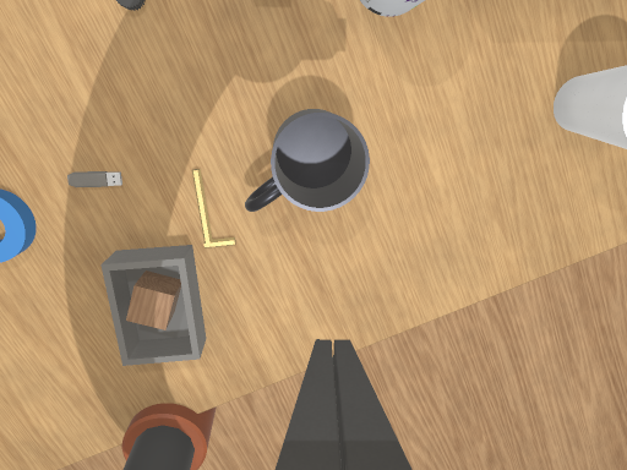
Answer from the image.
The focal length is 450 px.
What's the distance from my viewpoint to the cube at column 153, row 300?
41.4cm

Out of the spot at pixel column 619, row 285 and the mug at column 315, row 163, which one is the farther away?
the spot at pixel column 619, row 285

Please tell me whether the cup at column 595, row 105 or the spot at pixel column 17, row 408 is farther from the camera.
the spot at pixel column 17, row 408

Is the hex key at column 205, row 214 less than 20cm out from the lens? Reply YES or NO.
NO

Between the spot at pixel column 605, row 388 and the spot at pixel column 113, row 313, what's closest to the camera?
the spot at pixel column 113, row 313

